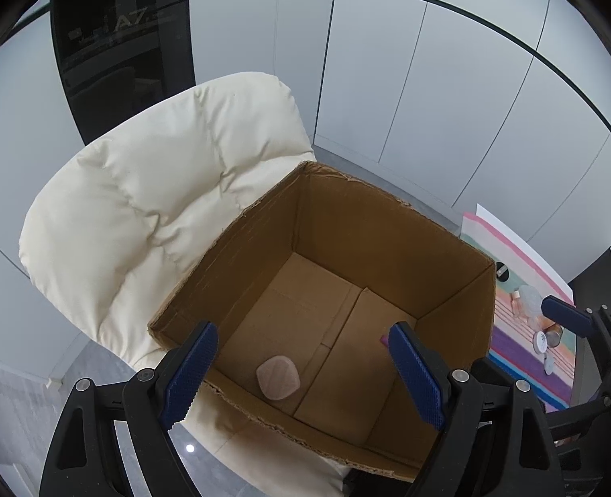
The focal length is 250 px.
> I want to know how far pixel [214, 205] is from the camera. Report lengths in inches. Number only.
15.4
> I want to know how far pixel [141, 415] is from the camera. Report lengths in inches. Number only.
1.8
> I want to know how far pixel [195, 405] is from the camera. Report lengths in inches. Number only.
8.9
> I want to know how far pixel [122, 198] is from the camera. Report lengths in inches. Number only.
10.0
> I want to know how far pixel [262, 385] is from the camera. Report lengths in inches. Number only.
12.9
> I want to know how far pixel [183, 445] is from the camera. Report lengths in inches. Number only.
20.7
